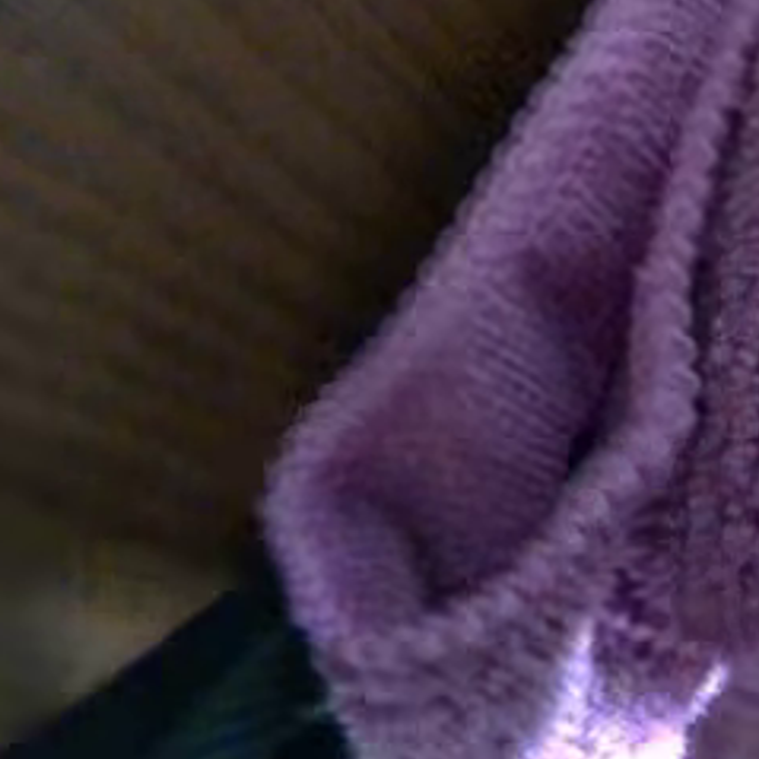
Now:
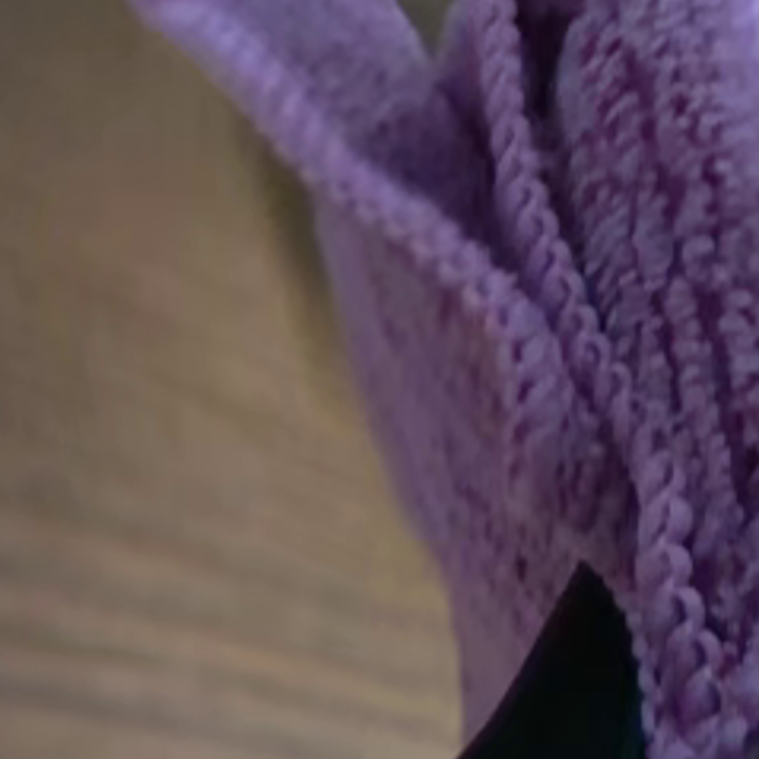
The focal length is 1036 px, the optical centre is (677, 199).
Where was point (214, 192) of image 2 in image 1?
out of view
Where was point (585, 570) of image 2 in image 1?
on the gripper
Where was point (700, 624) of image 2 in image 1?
on the gripper
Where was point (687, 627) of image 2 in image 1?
on the gripper
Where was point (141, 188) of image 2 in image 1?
out of view
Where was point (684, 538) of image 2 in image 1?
on the gripper
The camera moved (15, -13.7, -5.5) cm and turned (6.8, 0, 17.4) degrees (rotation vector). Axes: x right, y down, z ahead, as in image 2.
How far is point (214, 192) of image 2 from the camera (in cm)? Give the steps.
Match in image 1: out of view, so can't triangulate
Depth by eye ≈ 23.5 cm
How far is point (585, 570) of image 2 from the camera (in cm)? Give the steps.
Match in image 1: it moves with the camera, so can't triangulate
Depth by eye ≈ 8.1 cm
